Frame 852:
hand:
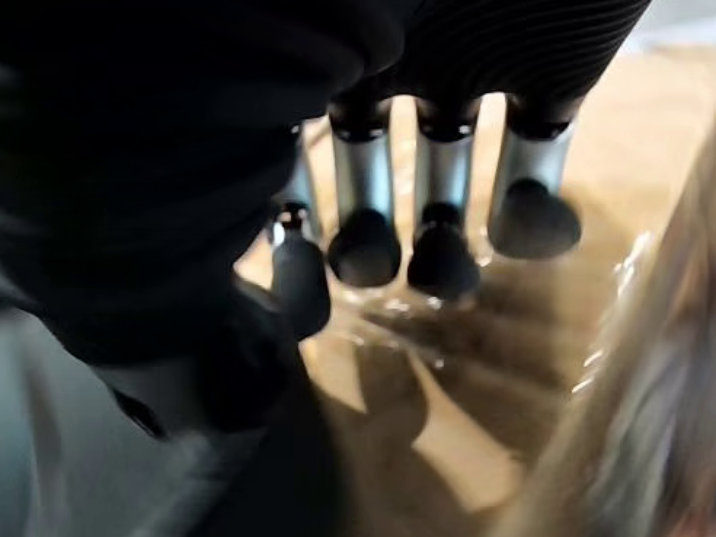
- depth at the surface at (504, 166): 118 mm
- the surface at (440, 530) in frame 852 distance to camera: 136 mm
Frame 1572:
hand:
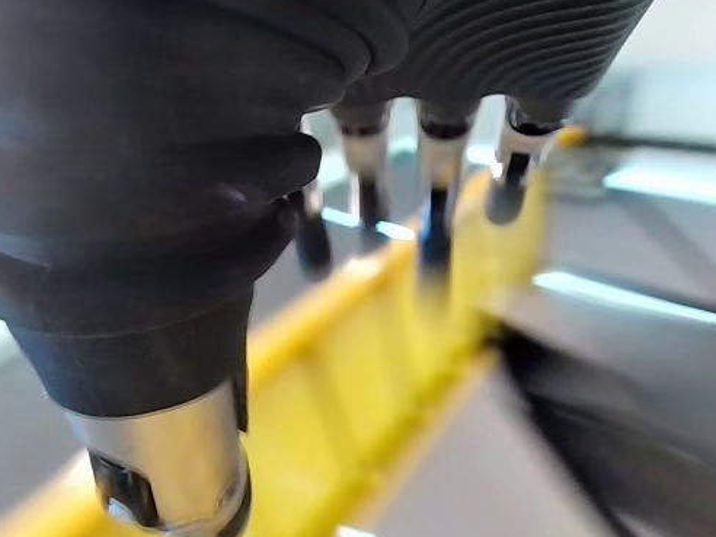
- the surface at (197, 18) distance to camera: 45 mm
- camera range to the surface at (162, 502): 77 mm
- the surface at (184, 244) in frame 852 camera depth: 61 mm
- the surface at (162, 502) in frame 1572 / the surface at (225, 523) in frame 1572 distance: 14 mm
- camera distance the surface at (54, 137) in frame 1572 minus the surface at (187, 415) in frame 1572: -27 mm
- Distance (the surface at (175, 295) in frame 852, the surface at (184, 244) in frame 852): 10 mm
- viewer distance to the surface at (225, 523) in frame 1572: 85 mm
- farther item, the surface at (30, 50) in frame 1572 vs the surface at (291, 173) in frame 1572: The surface at (291, 173) in frame 1572
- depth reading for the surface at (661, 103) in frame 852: 165 mm
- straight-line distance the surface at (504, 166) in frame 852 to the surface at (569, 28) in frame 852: 48 mm
